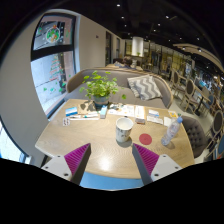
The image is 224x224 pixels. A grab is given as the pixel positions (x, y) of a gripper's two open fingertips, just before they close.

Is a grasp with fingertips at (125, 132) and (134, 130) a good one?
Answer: No

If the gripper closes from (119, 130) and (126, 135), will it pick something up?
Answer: No

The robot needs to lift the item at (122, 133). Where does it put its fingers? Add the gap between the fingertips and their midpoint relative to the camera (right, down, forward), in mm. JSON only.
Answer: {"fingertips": [[126, 127], [134, 134]], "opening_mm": 55, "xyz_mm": [92, 102, 441]}

